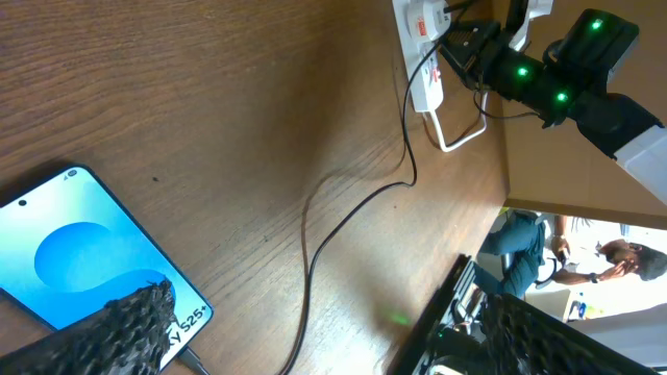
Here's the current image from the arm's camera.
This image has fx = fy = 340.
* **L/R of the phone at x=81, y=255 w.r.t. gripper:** Left.
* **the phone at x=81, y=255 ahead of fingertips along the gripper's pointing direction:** 10cm.
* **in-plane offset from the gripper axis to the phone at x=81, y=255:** Left: 16cm, then down: 6cm.
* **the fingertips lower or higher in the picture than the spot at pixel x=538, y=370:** Higher.
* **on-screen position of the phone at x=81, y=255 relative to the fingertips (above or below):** Above.
